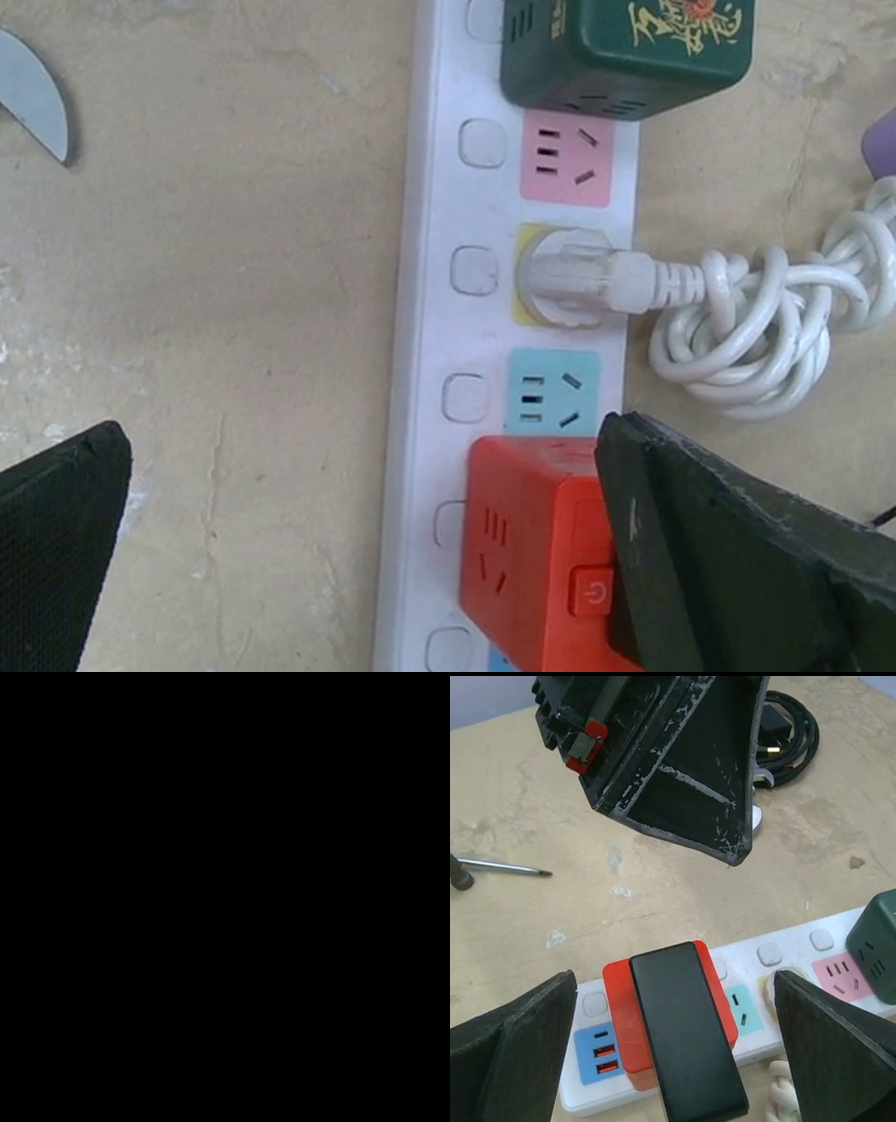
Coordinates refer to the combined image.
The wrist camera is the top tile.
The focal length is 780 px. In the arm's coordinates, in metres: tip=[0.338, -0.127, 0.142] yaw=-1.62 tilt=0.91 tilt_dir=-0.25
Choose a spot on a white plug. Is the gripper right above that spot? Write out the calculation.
White plug: pixel (573, 273)
Going straight down, the gripper lands at: (297, 383)
Gap right in the picture ~ 0.077 m
Gap up in the picture ~ 0.036 m
Picture right, in the arm's axes = (cos(yaw), sin(yaw)) = (cos(-1.62), sin(-1.62)) = (-0.049, -0.999)
Picture up, in the arm's axes = (-sin(yaw), cos(yaw)) = (0.999, -0.049)
Move = gap right * picture right + gap up * picture up = 0.077 * (-0.049, -0.999) + 0.036 * (0.999, -0.049) = (0.032, -0.079) m
Goal = tip + move = (0.338, -0.127) + (0.032, -0.079) = (0.370, -0.206) m
Length of the move = sqrt(0.032**2 + (-0.079)**2) = 0.085 m
Lined up (within 0.02 m)? 0.085 >= 0.02, so no
